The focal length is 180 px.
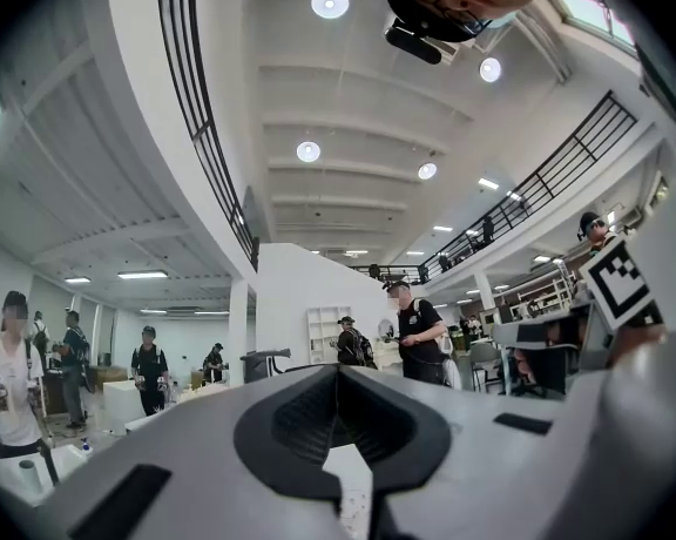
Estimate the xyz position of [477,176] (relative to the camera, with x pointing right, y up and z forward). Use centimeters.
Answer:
(436.1, 297.2, 441.1)

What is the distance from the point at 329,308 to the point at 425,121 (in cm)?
582.3

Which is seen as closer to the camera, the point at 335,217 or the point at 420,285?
the point at 420,285

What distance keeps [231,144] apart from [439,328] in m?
4.350

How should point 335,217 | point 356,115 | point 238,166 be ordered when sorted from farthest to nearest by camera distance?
point 335,217 > point 356,115 > point 238,166

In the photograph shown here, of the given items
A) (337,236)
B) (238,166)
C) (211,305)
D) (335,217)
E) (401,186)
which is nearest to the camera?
(238,166)

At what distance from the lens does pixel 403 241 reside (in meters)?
8.571

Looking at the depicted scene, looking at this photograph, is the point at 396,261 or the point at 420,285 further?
the point at 396,261

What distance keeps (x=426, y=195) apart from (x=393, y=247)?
338.1 centimetres

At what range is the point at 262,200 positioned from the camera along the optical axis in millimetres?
4686

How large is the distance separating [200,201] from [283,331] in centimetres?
292.8

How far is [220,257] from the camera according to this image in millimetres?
2288

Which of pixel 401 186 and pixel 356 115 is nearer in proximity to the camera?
pixel 356 115

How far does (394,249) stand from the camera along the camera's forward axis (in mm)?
9278

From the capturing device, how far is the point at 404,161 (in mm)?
5376

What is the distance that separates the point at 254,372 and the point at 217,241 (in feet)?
6.006

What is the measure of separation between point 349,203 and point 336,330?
4943 millimetres

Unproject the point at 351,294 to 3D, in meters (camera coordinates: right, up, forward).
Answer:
(0.329, -0.587, 4.276)

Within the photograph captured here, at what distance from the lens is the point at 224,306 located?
4.870 m

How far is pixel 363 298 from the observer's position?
430.4 centimetres

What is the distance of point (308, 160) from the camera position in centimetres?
375.5

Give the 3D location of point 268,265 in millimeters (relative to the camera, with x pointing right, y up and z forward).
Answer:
(-1711, 108, 4172)

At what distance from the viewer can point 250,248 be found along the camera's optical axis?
13.958 feet
